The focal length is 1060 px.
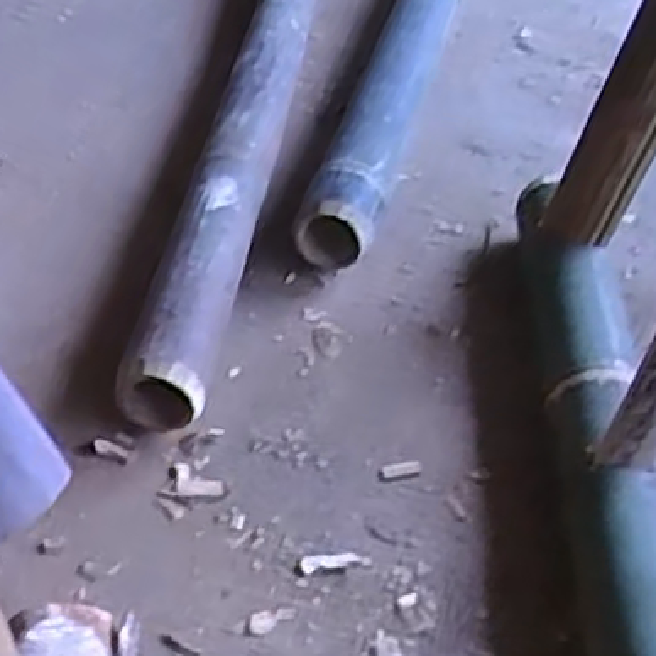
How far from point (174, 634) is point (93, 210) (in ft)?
1.528

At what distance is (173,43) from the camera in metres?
1.061

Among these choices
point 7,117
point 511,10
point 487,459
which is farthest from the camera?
point 511,10

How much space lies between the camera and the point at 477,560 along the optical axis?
2.175 ft

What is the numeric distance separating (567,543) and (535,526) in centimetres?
2.4

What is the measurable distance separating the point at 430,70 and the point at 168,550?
0.532 meters

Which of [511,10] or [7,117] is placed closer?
[7,117]

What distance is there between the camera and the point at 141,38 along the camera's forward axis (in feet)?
3.498

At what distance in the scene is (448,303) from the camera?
805 mm

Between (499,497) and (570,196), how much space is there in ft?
0.774

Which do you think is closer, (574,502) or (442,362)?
(574,502)

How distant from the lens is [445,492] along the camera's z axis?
695 mm

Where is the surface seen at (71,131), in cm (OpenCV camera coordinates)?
(-23.4, -18.0, 94.3)

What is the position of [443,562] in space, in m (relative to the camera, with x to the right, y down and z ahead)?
(0.070, 0.143, 0.658)

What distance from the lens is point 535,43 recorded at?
109.7cm

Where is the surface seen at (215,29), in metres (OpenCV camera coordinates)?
(-0.114, -0.303, 1.059)

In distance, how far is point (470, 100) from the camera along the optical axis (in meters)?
1.015

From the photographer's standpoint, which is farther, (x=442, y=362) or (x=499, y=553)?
(x=442, y=362)

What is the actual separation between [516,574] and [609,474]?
83 millimetres

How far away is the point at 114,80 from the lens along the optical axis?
1.024 m

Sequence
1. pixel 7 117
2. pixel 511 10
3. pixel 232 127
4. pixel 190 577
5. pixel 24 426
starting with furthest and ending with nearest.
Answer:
1. pixel 511 10
2. pixel 7 117
3. pixel 232 127
4. pixel 190 577
5. pixel 24 426

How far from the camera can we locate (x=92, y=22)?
3.569 feet

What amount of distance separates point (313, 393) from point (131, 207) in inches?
11.72
